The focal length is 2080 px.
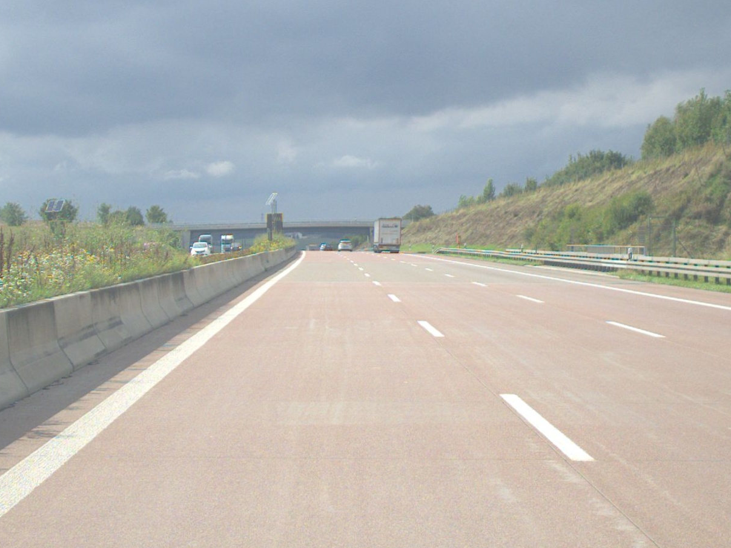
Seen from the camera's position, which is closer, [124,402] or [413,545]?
[413,545]

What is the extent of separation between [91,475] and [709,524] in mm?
4138

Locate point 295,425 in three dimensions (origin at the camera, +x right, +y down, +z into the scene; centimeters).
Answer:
(-57, 122, 1674)

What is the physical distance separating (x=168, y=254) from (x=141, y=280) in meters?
6.82

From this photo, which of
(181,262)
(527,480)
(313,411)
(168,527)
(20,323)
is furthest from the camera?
(181,262)

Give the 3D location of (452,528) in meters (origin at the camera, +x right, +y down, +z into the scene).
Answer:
(0.45, 1.33, 10.90)

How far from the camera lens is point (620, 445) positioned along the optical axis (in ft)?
50.5

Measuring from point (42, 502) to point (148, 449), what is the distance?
9.28 feet

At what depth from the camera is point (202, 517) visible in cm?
1134

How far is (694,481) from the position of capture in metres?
13.2

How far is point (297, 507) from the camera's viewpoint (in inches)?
464

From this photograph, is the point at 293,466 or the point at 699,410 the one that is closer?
the point at 293,466

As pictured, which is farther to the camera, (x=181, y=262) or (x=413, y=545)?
(x=181, y=262)

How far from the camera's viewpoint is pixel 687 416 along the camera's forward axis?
1808cm

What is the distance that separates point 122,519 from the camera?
11185 mm

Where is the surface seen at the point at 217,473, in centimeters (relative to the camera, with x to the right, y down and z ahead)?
(-96, 128, 1337)

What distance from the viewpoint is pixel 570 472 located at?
13.8m

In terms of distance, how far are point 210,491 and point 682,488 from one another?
292cm

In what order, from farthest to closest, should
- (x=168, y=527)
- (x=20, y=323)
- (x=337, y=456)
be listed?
1. (x=20, y=323)
2. (x=337, y=456)
3. (x=168, y=527)

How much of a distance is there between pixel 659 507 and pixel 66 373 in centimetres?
1046

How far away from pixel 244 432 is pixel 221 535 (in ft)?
18.6

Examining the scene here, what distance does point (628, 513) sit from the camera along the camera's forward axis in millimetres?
11714

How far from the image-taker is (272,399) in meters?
19.3
